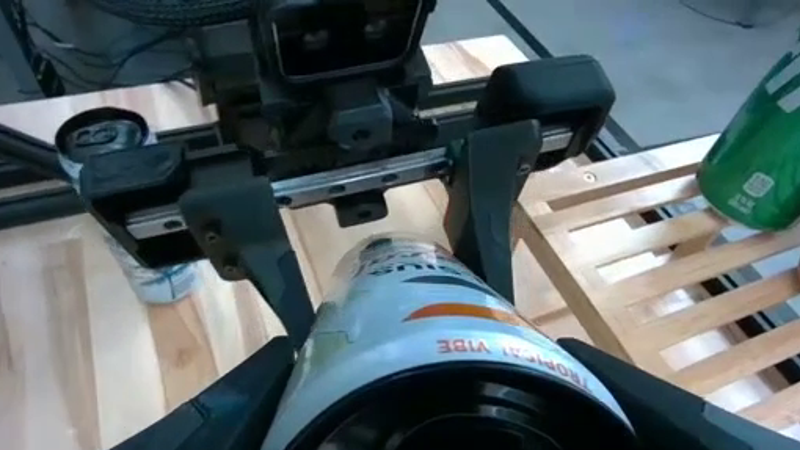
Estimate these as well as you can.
Which vertical way does the arm shift, in its camera's picture, to aim straight at the can at (x=430, y=339)?
up
How far does the can at (x=430, y=339) sit to either side of the jaws (mm)?
left: 6 millimeters
